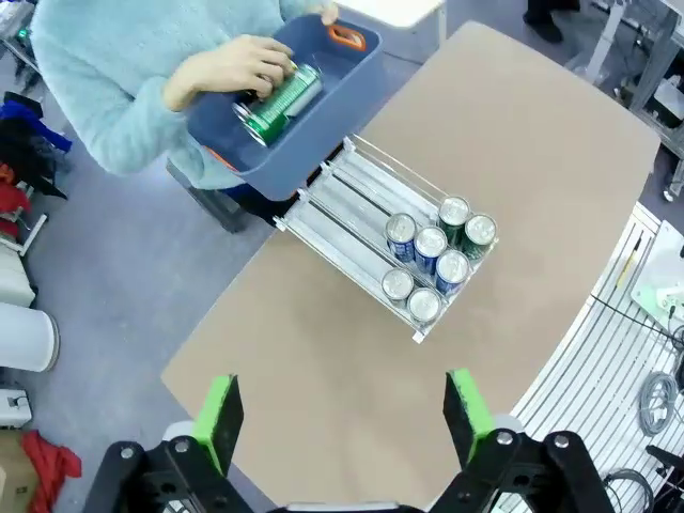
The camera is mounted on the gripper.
Tell me how far into the scene pixel column 321, row 200 sits, measured from the camera. [centimeters] Number only. 79.7
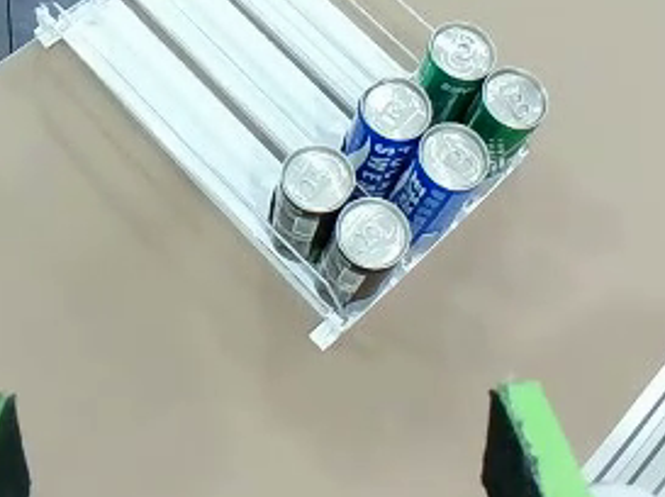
Tell me how far into the scene pixel column 149, row 354 sits, measured from the camera. [centimeters] Number only. 66.8
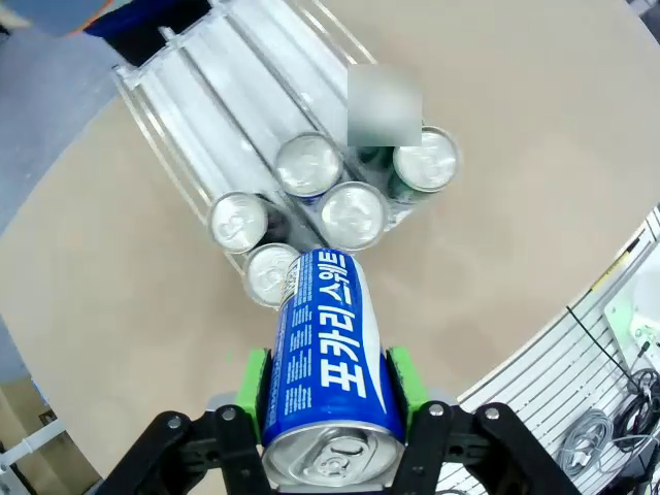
Tell me how far into the scene pixel column 22, row 129 sits, measured from the camera. [centimeters] Number only. 135.1
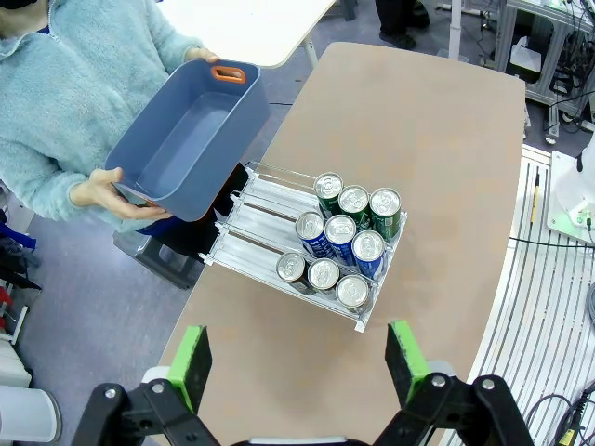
Tell me how far into the scene pixel column 288, row 420 sits, measured from the camera. [centimeters] Number only. 56.2
